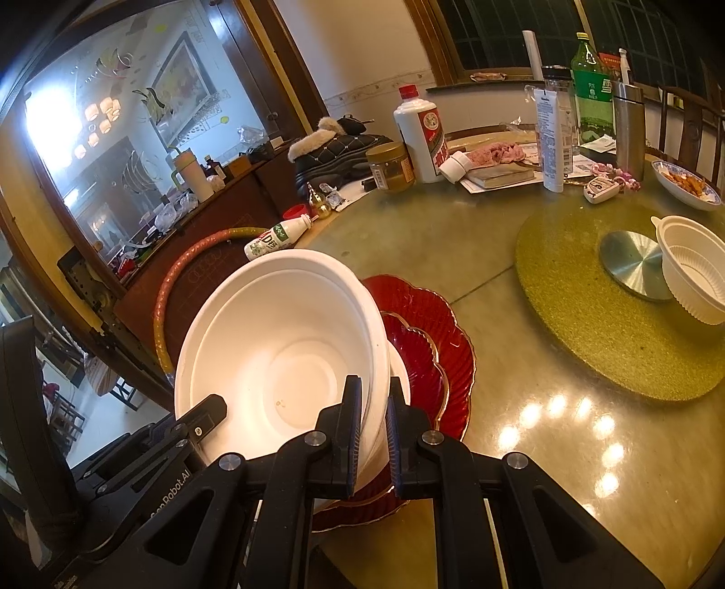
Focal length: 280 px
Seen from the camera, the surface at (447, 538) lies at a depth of 1.7 in.
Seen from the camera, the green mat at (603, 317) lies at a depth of 7.5 in.
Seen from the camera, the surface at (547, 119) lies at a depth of 10.3 in.
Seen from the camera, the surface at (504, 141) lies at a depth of 23.0 in.
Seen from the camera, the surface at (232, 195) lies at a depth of 42.8 in.
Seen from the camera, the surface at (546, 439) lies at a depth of 6.7 in.
